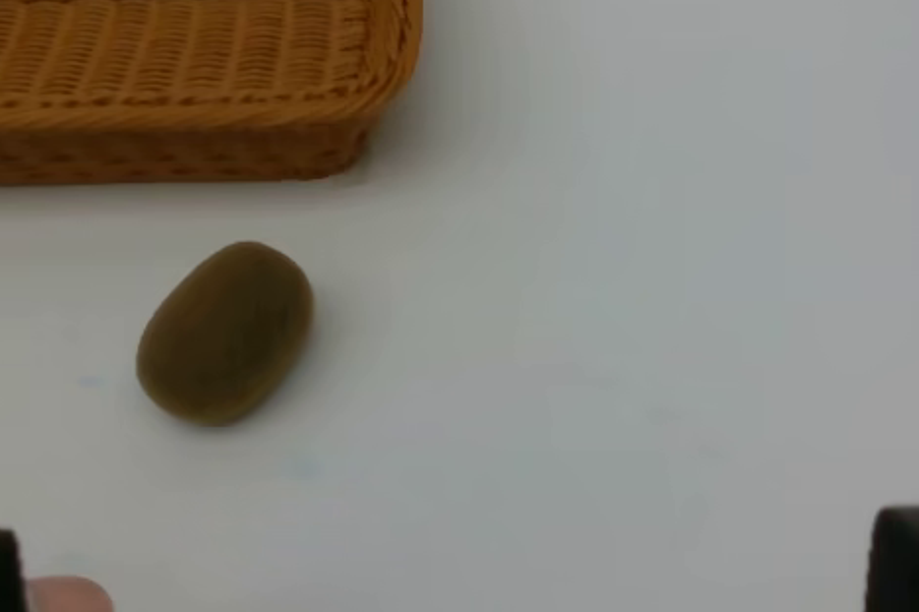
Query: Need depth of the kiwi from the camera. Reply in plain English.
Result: 17.9 in, roughly.
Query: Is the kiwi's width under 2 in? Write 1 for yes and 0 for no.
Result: 0
